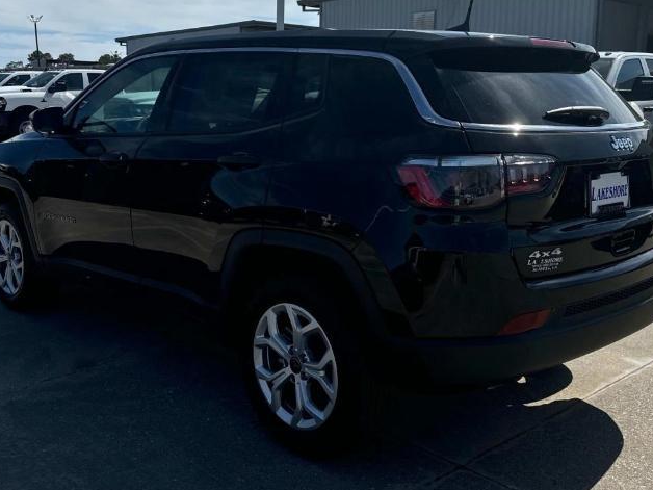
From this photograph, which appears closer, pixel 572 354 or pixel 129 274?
pixel 572 354

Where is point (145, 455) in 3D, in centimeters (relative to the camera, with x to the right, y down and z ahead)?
(-76, 87, 344)

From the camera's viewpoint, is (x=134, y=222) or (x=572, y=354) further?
(x=134, y=222)

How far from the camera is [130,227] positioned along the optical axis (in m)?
4.24

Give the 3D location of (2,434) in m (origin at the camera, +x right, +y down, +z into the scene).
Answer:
(-1.43, 0.83, 3.63)

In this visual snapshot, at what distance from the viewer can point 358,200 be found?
305 centimetres

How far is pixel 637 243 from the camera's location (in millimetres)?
3543

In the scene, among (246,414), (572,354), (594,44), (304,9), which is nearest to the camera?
(572,354)

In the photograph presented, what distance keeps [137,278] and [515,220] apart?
2134 mm

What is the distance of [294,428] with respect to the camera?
3.43 m

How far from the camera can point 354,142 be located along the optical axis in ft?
10.4

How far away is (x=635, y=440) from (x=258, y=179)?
1987 millimetres

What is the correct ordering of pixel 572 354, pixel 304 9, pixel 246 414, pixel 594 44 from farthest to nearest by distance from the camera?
1. pixel 304 9
2. pixel 594 44
3. pixel 246 414
4. pixel 572 354

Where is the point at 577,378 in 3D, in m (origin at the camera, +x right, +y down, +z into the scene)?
(1.31, 0.69, 4.31)

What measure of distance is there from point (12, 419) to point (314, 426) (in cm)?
146

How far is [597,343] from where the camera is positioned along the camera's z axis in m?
3.31

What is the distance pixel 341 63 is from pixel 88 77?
18.0 metres

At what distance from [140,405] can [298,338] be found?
1044mm

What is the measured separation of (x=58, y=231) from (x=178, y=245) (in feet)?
4.16

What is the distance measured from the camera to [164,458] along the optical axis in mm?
3415

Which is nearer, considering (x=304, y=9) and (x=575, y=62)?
(x=575, y=62)

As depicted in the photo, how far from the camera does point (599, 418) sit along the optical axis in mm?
3820

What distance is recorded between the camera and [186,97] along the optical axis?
4.07 meters
